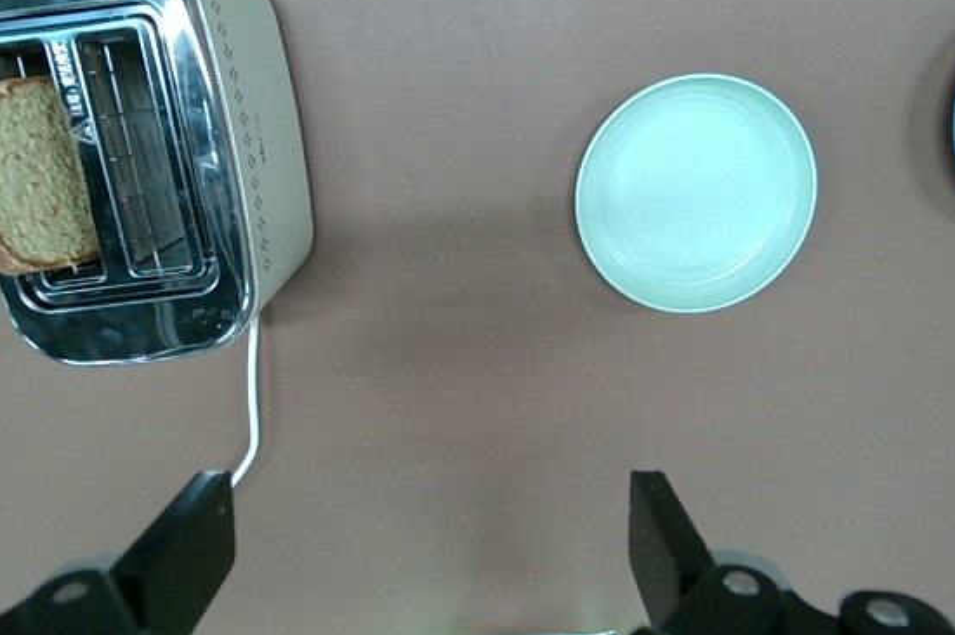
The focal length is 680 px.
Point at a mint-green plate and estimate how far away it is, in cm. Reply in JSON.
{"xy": [697, 193], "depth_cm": 56.8}
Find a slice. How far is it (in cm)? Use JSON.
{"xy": [9, 172], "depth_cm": 35.2}
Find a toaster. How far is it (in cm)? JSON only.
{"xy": [155, 40], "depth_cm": 36.1}
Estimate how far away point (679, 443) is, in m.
0.63
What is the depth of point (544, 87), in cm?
55.1
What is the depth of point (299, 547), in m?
0.65
